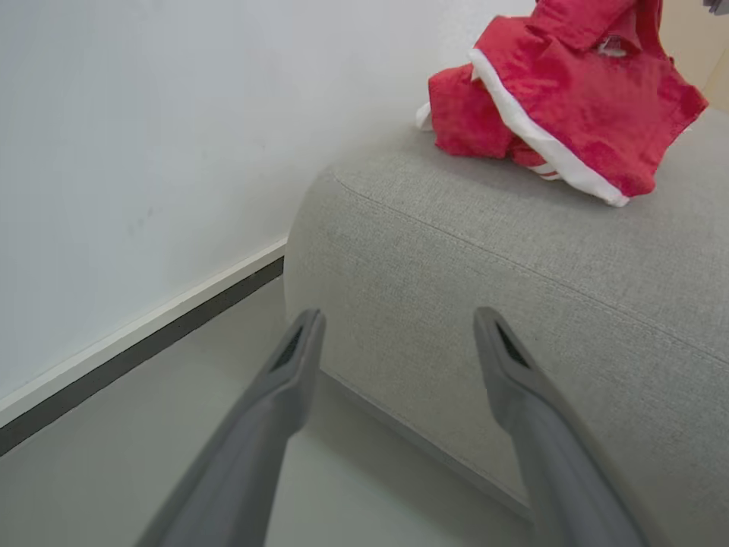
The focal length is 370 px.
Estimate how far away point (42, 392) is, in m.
0.408
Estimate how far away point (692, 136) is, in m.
0.457
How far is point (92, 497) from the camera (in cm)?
38.4
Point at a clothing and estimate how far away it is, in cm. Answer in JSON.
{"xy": [572, 99], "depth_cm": 28.1}
